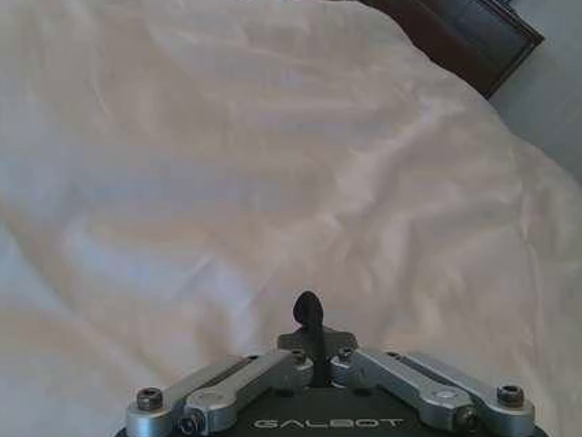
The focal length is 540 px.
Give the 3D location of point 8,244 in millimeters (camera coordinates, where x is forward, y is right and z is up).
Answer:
(202, -106, -10)

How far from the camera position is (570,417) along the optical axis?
372 mm

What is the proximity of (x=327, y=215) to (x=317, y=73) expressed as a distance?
286 millimetres

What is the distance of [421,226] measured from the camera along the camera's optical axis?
0.470 meters

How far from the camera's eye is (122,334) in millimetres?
210

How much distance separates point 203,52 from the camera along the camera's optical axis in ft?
1.437

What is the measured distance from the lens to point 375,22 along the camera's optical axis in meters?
1.226

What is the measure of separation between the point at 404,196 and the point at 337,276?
20.0 centimetres

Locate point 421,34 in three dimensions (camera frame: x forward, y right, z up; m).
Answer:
(2.766, 0.663, 0.936)

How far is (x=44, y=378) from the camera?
18.0cm

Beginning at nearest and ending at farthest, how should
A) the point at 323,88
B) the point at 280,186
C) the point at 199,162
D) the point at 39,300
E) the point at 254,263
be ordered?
the point at 39,300 < the point at 254,263 < the point at 199,162 < the point at 280,186 < the point at 323,88

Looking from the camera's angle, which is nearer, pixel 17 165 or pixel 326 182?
pixel 17 165

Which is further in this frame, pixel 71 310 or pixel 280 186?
pixel 280 186

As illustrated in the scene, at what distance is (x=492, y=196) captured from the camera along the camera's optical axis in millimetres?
686

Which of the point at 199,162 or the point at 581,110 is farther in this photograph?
the point at 581,110

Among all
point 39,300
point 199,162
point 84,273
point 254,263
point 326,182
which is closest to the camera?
point 39,300

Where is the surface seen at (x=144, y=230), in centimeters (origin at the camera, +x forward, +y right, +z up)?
(25.3, -6.9, -0.6)

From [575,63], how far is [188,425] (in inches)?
135.09

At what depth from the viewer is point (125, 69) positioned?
0.320 m

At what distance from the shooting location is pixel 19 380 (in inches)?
6.87

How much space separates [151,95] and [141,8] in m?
0.127

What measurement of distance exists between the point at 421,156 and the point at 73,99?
17.81 inches

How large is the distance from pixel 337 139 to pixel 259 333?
11.80 inches
